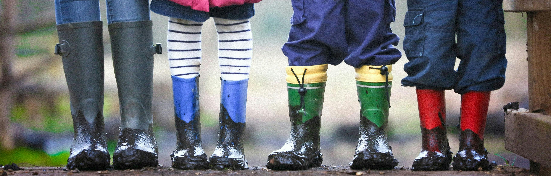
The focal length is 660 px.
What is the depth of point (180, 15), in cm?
165.0
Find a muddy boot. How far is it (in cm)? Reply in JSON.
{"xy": [85, 92], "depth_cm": 168.6}
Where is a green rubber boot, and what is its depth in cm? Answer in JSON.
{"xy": [373, 128], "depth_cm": 167.5}
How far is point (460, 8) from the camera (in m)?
1.646
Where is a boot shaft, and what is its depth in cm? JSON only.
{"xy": [134, 71], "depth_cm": 168.2}
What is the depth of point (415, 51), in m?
1.657
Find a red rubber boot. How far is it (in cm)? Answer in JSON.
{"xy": [432, 132], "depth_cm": 165.6}
